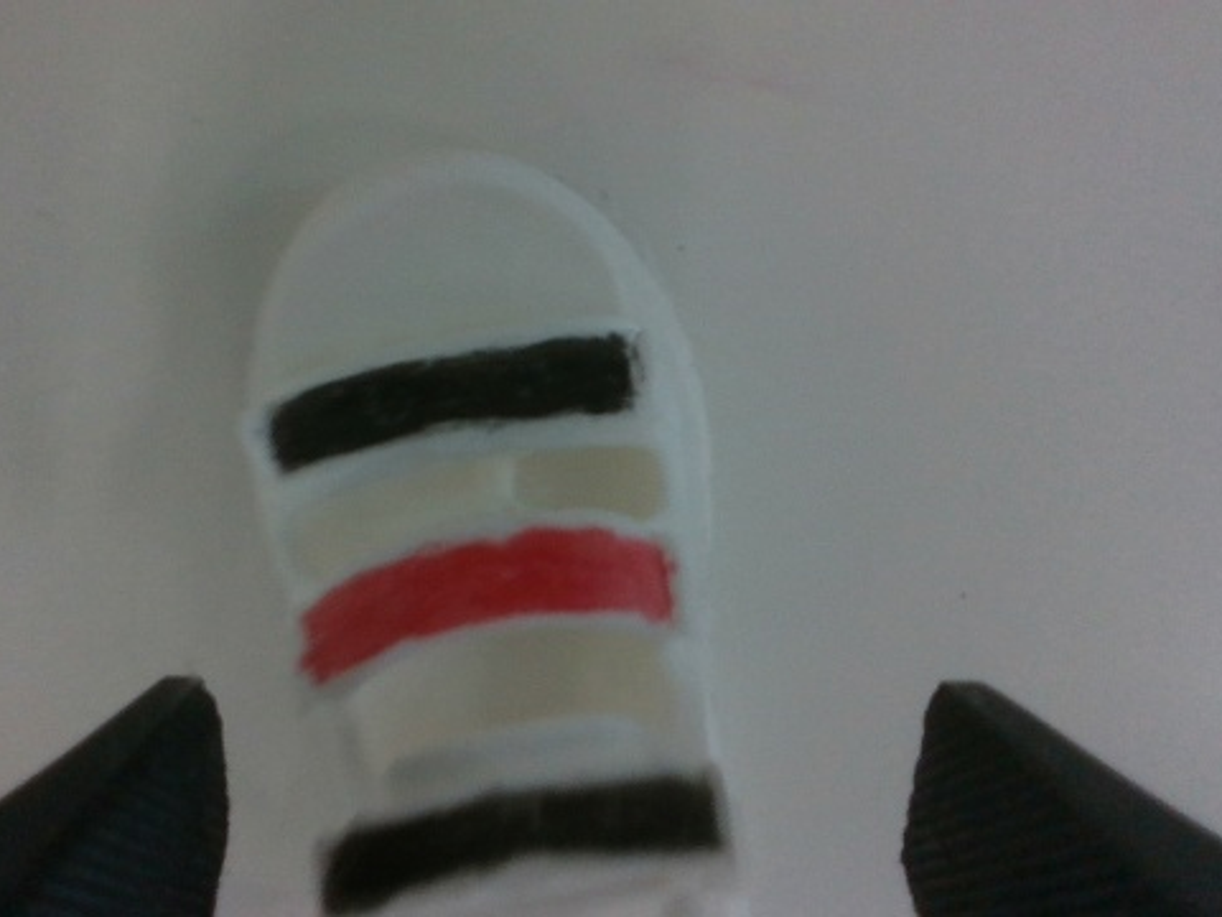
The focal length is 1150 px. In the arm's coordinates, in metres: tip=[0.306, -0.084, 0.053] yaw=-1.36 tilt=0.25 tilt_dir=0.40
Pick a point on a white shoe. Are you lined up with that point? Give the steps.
White shoe: at (474, 551)
Spot straight below the gripper: (560, 774)
Error right in the image ≈ -0.008 m
Error up in the image ≈ 0.024 m
Image right, in the arm's axes = (cos(yaw), sin(yaw)) = (cos(-1.36), sin(-1.36)) = (0.209, -0.978)
Image up, in the arm's axes = (-sin(yaw), cos(yaw)) = (0.978, 0.209)
Move = error right * image right + error up * image up = -0.008 * (0.209, -0.978) + 0.024 * (0.978, 0.209) = (0.022, 0.013) m
New position = tip + move = (0.306, -0.084) + (0.022, 0.013) = (0.328, -0.071) m
Distance to move = sqrt(0.022^2 + 0.013^2) = 0.026 m
Lined up (within 0.02 m)? 0.026 >= 0.02, so no
